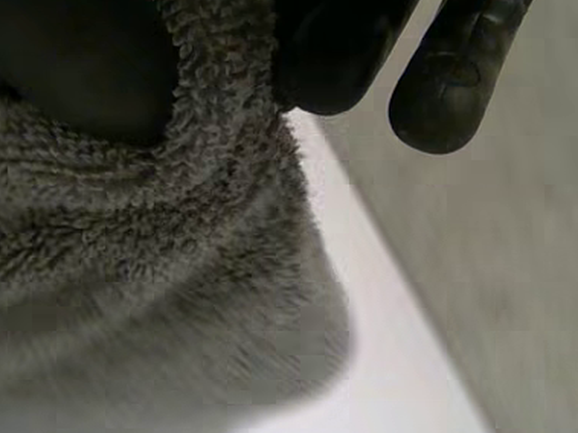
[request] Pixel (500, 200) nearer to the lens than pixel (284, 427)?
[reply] No
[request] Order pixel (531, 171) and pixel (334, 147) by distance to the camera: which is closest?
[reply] Pixel (531, 171) is nearer the lens.
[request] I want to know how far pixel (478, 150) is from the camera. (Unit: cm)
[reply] Depth: 61.5cm.
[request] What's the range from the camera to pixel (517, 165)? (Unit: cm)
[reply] The camera is 59.7cm from pixel (517, 165).
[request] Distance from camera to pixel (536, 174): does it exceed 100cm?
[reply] No
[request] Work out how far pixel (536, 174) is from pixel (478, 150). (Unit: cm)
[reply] They're about 5.9cm apart.
